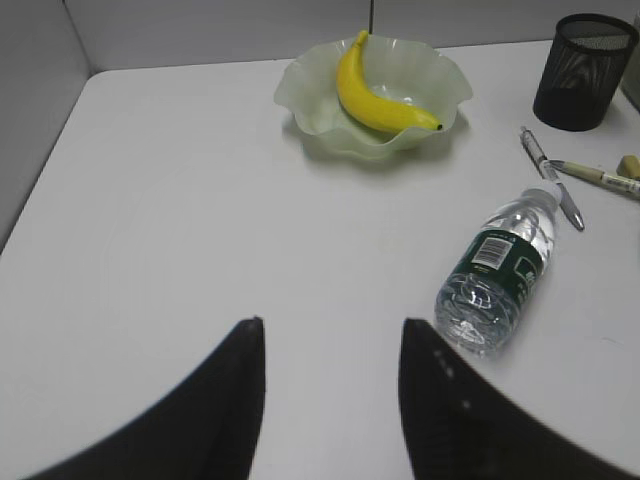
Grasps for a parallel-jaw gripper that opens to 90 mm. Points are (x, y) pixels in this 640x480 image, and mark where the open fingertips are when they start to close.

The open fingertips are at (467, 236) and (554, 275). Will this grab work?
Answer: Yes

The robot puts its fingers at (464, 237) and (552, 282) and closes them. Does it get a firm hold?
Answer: Yes

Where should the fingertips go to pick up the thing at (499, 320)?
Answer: [[469, 226], [561, 266]]

